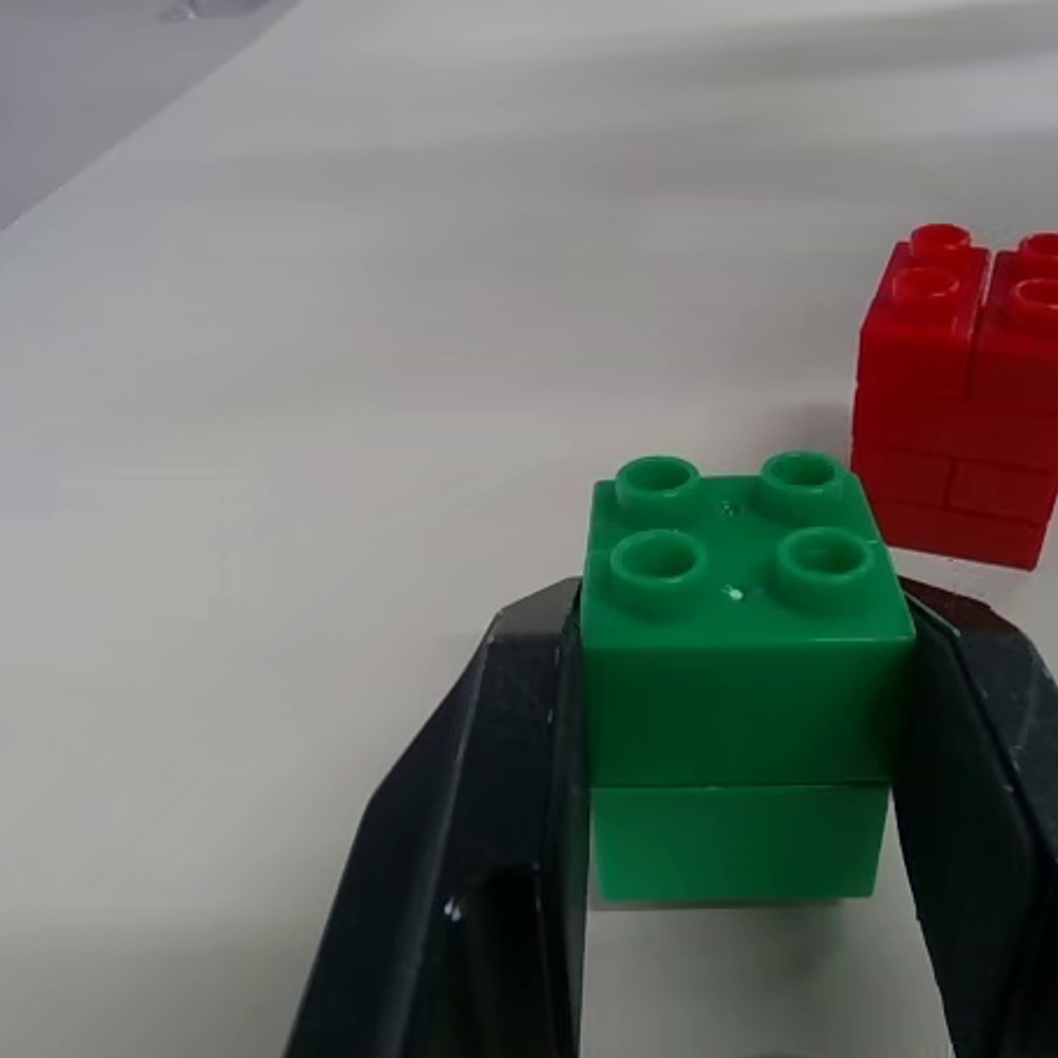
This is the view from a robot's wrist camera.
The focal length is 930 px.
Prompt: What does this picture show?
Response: It shows green toy bricks between my dark gripper fingers, with a stack of red bricks nearby on a pale surface.

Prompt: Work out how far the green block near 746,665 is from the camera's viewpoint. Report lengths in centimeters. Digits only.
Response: 8

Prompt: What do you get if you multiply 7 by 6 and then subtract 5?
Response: You get 37.

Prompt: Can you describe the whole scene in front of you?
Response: My two dark gripper fingers are on either side of a stack of two green toy bricks with round studs on top. Behind it to the right is a stack of red toy bricks, partly cut off by the edge of the view. Both are over a plain, pale surface that is mostly empty on the left.

